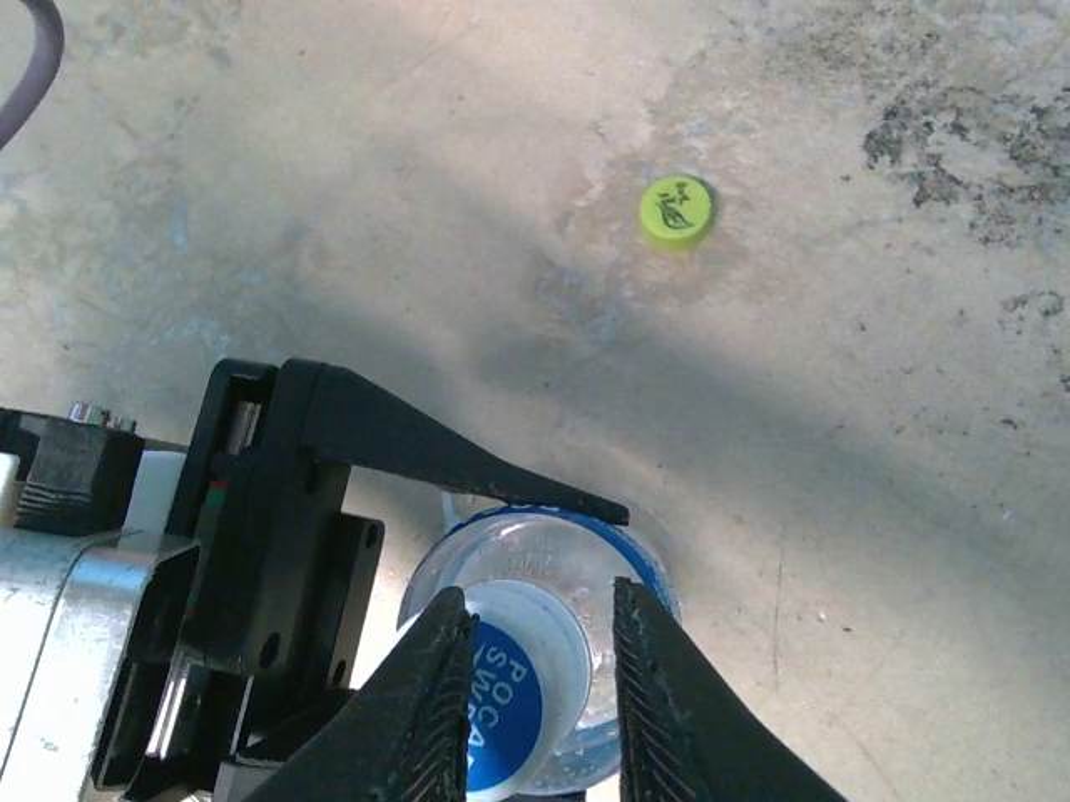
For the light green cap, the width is 3.0 cm.
